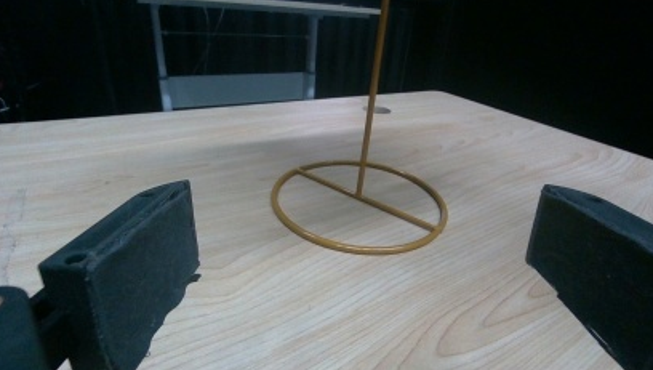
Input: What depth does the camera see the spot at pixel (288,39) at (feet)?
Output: Roughly 6.5 ft from the viewpoint.
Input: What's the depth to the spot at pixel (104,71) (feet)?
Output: Maybe 4.6 ft.
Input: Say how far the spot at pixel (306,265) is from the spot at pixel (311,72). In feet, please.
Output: That's roughly 5.8 ft.
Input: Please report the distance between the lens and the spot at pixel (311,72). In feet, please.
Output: Its depth is about 6.2 ft.
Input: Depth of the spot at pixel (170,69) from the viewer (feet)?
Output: Around 5.7 ft.
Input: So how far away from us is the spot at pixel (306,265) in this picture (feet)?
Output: 0.8 ft or so.
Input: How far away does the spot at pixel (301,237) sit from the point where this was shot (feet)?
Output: Roughly 0.9 ft from the viewpoint.
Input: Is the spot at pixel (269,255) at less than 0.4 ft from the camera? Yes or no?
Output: no
